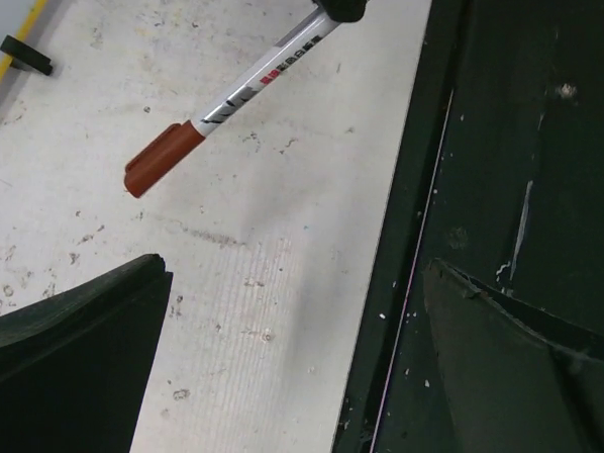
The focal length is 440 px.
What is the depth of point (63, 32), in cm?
35.2
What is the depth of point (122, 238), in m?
0.32
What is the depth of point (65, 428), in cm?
8.8
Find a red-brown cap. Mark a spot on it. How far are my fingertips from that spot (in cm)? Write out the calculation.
Where the fingertips would meet: at (293, 265), depth ≈ 14.9 cm
Red-brown cap: at (178, 140), depth ≈ 18.4 cm
Forward = object depth - fingertip depth = 18.4 - 14.9 = 3.5 cm
Right of the fingertips ≈ -5.0 cm
Down from the fingertips ≈ -4.9 cm
Straight-line distance = √(forward² + right² + down²) = √(3.5² + (-5.0)² + (-4.9)²) = 7.8 cm
